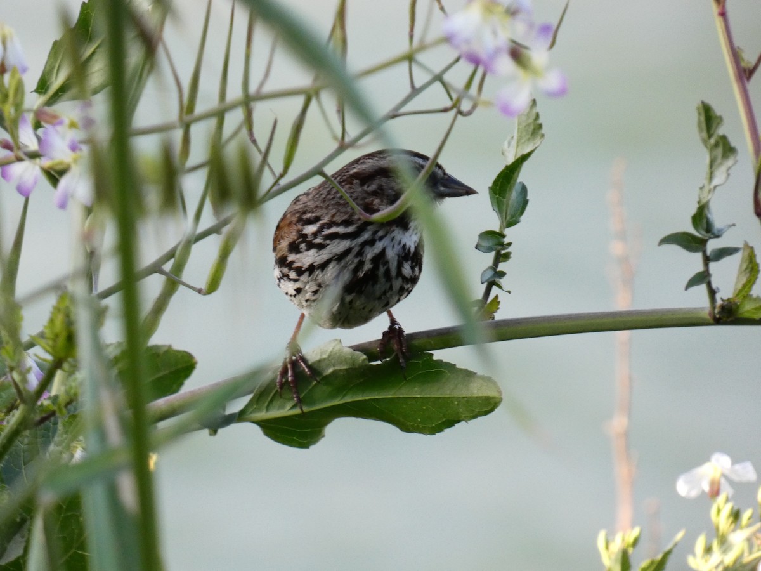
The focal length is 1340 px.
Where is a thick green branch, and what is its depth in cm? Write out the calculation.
Pixel: (454, 339)
Edges: (148, 408), (760, 321)
Size in the image = √((760 − 148)² + (408 − 321)²) = 618 px
Physical size ≈ 22.2 cm
Depth = focal length × physical size ÷ size in the image = 1340 × 22.2 ÷ 618 = 48.1 cm
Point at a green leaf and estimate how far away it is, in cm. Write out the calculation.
Pixel: (372, 396)
Edges: (240, 412), (498, 387)
Size in the image = √((498 − 240)² + (412 − 387)²) = 259 px
Physical size ≈ 10.8 cm
Depth = focal length × physical size ÷ size in the image = 1340 × 10.8 ÷ 259 = 55.9 cm
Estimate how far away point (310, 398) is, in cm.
57.3
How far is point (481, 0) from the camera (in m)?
0.40
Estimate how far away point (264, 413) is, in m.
0.56
